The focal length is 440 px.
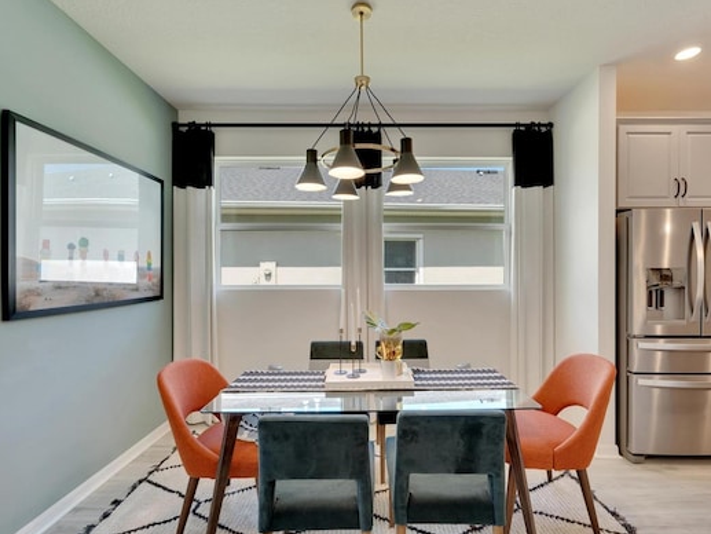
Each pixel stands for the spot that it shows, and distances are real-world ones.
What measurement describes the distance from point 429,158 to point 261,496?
2993mm

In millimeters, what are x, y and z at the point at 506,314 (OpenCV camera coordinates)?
(1335, 418, 3807)

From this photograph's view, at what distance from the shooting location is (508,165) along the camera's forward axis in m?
3.81

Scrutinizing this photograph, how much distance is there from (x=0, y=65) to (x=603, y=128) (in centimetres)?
339

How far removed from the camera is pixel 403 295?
12.6 ft

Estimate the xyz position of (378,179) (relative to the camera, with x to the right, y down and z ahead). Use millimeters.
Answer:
(200, -731, 3669)

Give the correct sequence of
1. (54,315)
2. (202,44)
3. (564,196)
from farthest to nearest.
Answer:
(564,196)
(202,44)
(54,315)

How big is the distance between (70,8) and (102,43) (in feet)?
1.16

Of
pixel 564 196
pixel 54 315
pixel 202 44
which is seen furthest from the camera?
pixel 564 196

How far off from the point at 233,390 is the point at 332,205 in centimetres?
212

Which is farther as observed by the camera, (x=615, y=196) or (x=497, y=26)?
(x=615, y=196)

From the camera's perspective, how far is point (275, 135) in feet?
12.5

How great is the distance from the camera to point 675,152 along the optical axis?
2971 millimetres

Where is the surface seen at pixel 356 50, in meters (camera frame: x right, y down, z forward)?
(0.01, -1.38, 2.80)

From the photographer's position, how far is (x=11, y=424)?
2071 mm

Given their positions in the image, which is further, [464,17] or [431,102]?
[431,102]

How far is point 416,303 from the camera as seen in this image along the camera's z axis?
3822 millimetres

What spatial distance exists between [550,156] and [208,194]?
114 inches

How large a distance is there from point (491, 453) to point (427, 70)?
2.54 metres

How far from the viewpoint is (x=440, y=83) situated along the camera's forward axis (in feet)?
10.7

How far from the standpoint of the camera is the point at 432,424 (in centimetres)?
154

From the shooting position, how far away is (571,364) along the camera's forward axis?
2358 millimetres

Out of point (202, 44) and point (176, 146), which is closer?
point (202, 44)
